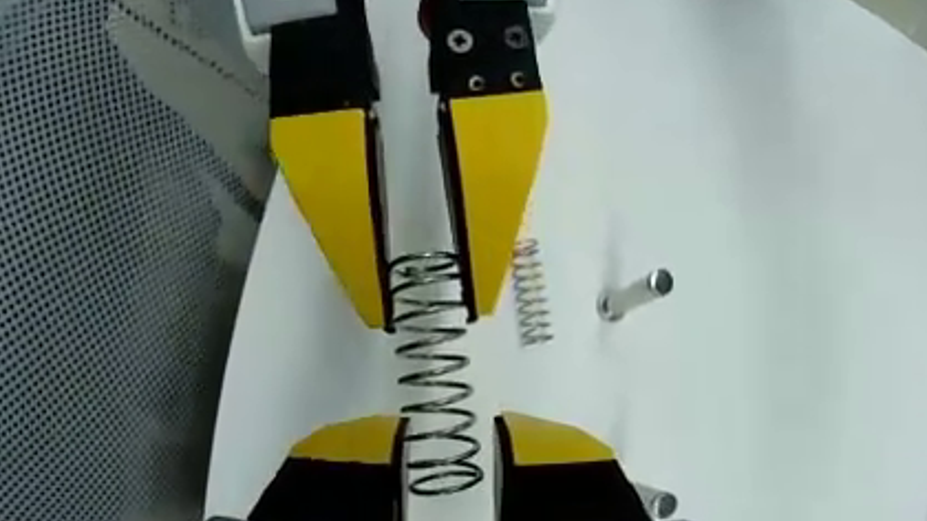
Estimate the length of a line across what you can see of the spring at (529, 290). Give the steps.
True size ≈ 5.2 cm
Endpoints: (524, 242), (536, 342)
Size in pixels = √((536 - 524)² + (342 - 242)²) = 101 px
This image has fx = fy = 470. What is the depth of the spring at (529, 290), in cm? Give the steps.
Depth = focal length × true size / size in pixels = 470 × 5.2 / 101 = 24.2 cm
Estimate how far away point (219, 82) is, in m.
0.242
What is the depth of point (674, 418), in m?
0.208
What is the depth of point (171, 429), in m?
0.211
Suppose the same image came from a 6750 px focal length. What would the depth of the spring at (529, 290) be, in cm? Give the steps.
Depth = focal length × true size / size in pixels = 6750 × 5.2 / 101 = 347.5 cm
